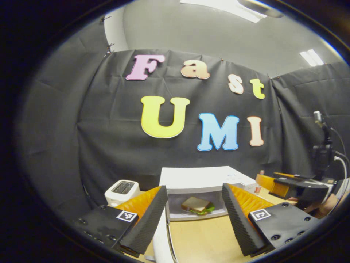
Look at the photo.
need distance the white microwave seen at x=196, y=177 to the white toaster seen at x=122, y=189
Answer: About 38.6 centimeters
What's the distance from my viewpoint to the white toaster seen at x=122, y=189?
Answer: About 47.5 centimeters
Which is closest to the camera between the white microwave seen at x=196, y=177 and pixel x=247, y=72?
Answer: The white microwave seen at x=196, y=177
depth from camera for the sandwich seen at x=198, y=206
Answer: About 48.7 centimeters
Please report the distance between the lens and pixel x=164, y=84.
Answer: About 86.3 centimeters
